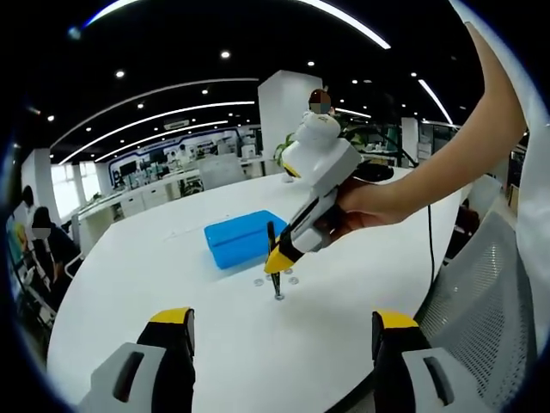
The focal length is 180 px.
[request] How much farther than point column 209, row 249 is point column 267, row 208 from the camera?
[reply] around 22.5 centimetres
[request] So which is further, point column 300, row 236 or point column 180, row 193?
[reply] point column 180, row 193
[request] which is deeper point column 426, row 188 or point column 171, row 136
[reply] point column 171, row 136
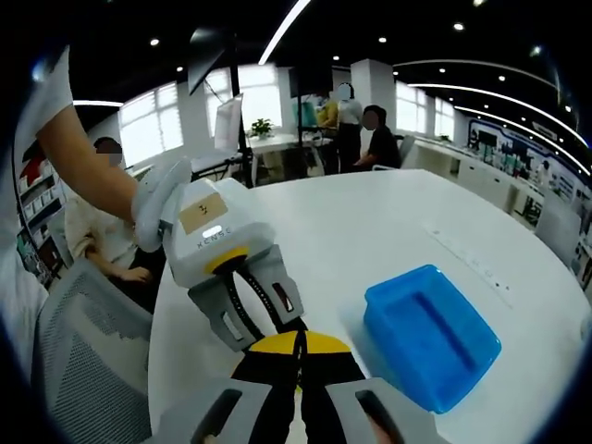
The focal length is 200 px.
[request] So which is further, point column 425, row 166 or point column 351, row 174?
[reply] point column 425, row 166
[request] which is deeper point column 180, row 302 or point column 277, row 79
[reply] point column 277, row 79
